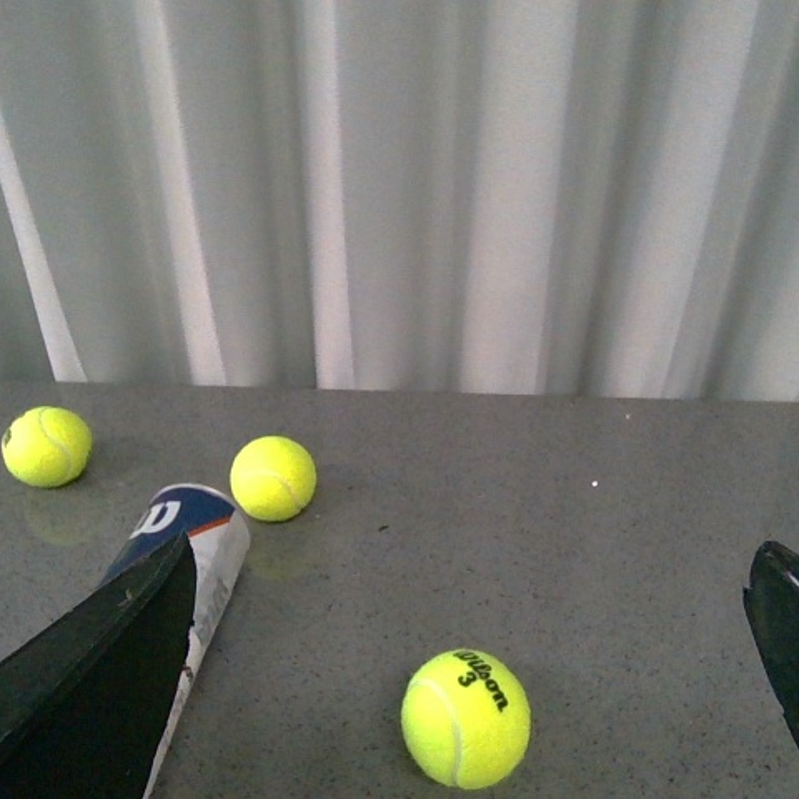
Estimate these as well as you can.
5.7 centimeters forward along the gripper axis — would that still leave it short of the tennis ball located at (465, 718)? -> yes
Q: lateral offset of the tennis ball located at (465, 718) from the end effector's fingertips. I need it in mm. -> right 20 millimeters
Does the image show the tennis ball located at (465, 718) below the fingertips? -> yes
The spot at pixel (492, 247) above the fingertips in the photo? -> yes
